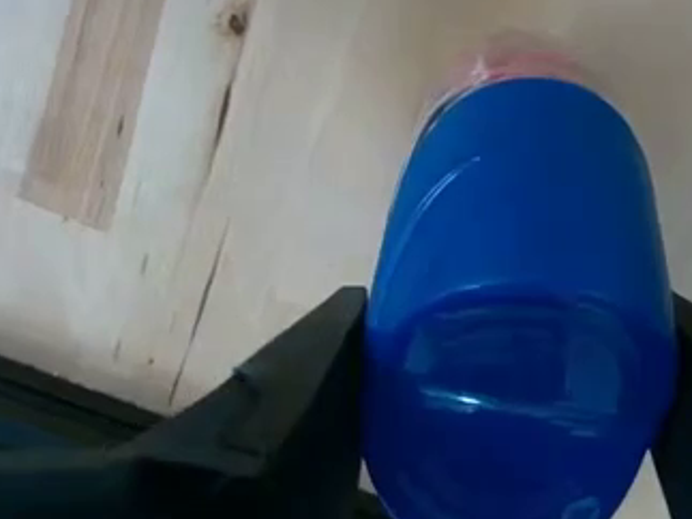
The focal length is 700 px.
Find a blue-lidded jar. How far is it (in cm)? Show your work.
Position in the image: (515, 354)
Opposite edges: (370, 296), (674, 312)
Apparent size = √((674 - 370)² + (312 - 296)²) = 304 px
True size ≈ 3.7 cm
Depth = focal length × true size / apparent size = 700 × 3.7 / 304 = 8.5 cm
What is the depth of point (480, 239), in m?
0.08
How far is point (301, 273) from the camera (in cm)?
17.5
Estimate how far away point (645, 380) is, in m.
0.08
